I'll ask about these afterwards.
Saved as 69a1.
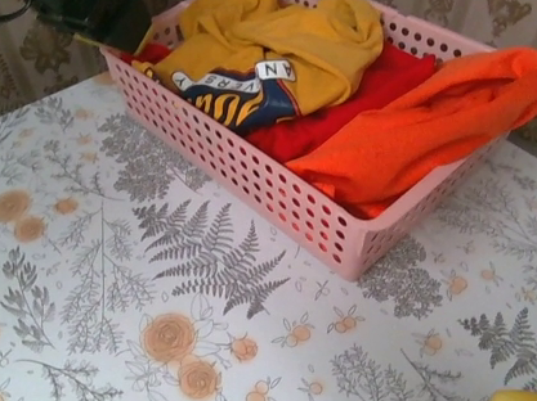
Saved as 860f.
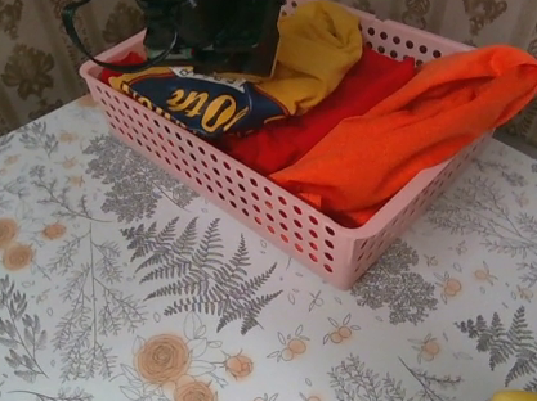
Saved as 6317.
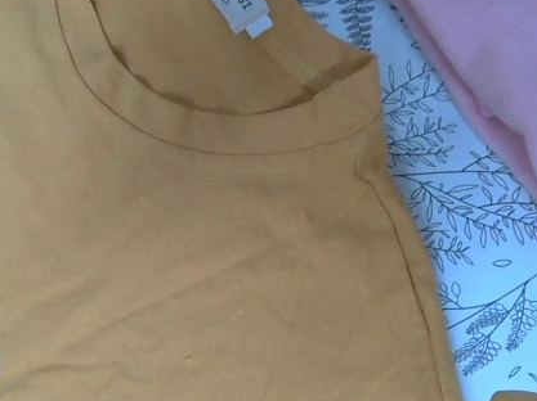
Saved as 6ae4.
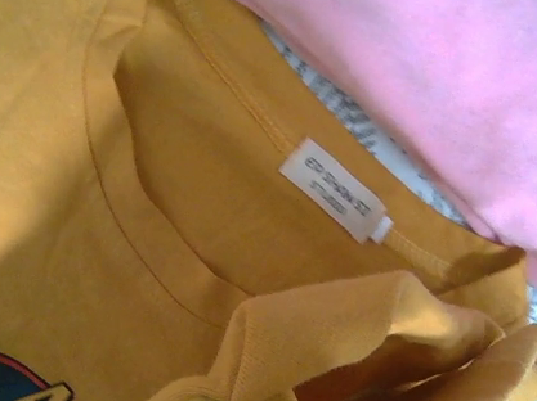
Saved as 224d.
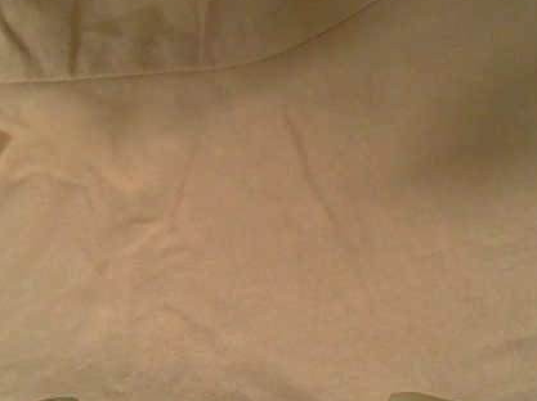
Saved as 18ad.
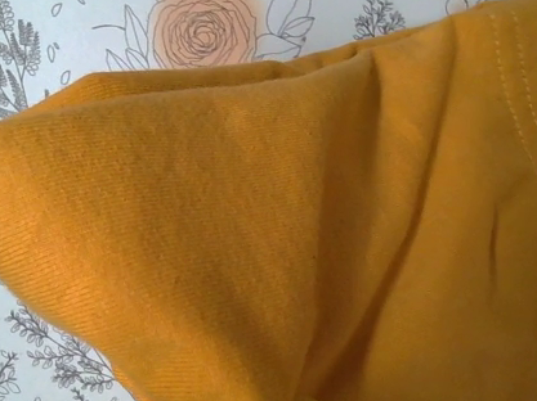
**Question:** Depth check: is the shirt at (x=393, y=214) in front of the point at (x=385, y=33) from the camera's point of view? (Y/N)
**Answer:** Y

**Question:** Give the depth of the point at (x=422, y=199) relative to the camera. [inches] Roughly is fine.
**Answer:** 6

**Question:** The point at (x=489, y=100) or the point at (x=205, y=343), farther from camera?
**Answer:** point at (x=489, y=100)

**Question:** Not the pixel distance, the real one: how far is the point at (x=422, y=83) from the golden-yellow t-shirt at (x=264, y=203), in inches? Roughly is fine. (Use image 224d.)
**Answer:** 2

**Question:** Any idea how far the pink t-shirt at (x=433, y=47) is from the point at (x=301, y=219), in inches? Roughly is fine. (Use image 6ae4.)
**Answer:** 3

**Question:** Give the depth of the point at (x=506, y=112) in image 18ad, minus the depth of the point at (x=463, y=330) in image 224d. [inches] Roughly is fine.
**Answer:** 1

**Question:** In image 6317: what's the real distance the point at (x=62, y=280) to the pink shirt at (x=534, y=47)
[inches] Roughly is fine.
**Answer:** 8

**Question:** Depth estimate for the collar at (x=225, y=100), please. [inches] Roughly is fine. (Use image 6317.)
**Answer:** 8

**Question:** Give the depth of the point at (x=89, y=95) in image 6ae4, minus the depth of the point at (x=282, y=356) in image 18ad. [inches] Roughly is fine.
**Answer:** 4

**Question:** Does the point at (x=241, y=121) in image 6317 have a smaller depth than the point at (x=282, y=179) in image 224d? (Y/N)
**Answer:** N

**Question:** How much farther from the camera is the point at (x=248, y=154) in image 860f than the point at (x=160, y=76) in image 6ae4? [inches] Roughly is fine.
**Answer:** 10

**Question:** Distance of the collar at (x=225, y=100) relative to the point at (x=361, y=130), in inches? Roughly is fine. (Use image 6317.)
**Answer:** 2

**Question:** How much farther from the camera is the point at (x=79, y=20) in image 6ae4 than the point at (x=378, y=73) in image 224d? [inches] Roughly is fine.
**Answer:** 2

